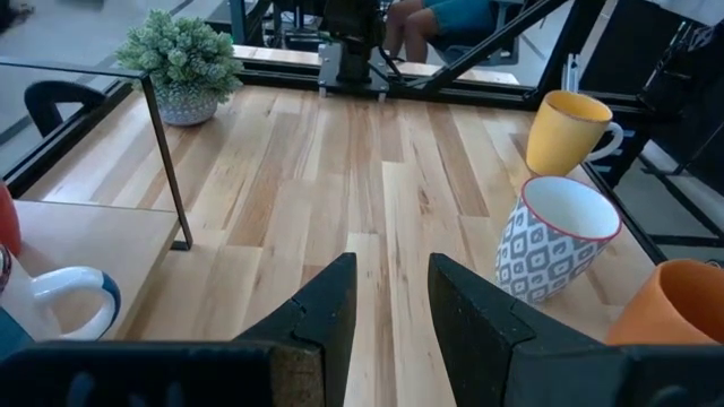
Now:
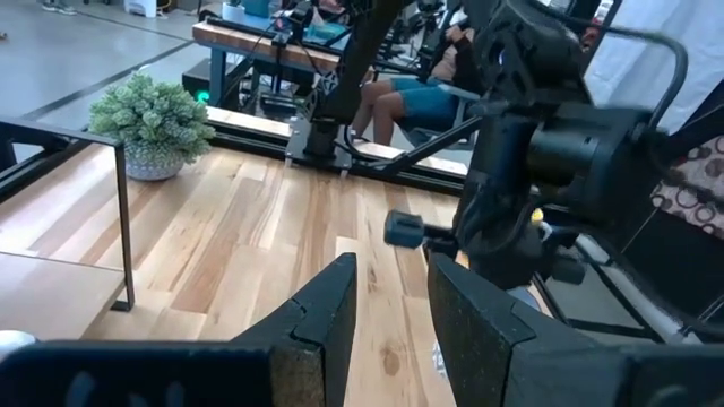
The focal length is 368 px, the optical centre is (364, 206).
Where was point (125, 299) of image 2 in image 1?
[182, 238]
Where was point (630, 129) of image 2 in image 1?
moved
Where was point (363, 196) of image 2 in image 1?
[405, 118]
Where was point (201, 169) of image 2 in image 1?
[236, 108]
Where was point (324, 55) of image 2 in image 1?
out of view
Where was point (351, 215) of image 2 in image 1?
[394, 139]
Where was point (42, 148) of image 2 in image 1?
[82, 104]
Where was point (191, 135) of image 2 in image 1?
[220, 70]
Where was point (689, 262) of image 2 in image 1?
out of view
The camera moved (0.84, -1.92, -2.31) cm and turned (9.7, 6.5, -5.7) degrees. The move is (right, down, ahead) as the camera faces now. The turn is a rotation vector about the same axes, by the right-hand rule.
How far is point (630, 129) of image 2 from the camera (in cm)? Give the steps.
Same point in image 1: it moved, so can't triangulate
Estimated depth ≈ 23.5 cm
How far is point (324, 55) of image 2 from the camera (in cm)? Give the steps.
Same point in image 1: out of view, so can't triangulate
Estimated depth ≈ 167.7 cm
